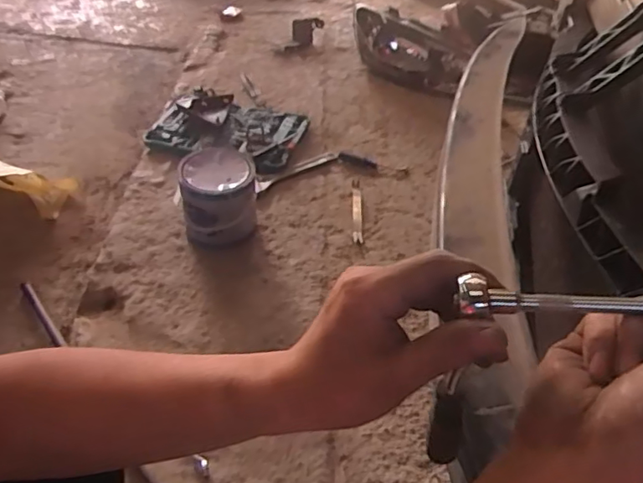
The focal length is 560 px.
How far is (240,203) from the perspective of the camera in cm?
113.1

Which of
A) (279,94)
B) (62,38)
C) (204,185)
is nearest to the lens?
(204,185)

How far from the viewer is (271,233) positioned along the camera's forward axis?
1258 mm

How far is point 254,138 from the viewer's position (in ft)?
4.967

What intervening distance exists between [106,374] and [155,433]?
0.155ft

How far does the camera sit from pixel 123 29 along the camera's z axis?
2.105 meters

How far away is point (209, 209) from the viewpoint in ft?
3.684

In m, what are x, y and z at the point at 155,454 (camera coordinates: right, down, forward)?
(-0.102, 0.131, 0.347)

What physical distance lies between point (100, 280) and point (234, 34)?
4.438ft

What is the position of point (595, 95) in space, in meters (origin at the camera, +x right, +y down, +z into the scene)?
(0.262, -0.139, 0.539)

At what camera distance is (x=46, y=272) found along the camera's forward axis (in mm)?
1187

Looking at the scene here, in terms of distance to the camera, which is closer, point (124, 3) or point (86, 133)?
point (86, 133)

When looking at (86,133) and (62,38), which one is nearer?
(86,133)

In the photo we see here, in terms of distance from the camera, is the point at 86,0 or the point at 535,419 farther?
the point at 86,0

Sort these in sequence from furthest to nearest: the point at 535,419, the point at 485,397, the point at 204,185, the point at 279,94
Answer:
1. the point at 279,94
2. the point at 204,185
3. the point at 485,397
4. the point at 535,419

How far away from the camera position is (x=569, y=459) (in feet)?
0.807

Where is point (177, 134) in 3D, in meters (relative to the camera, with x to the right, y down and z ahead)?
(-0.382, -0.282, 1.491)

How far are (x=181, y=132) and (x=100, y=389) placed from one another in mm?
1237

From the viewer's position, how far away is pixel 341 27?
7.488 ft

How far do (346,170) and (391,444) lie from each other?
75.1 centimetres

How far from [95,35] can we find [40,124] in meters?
0.657

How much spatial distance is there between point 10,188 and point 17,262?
0.573ft

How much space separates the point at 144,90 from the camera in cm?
185.9
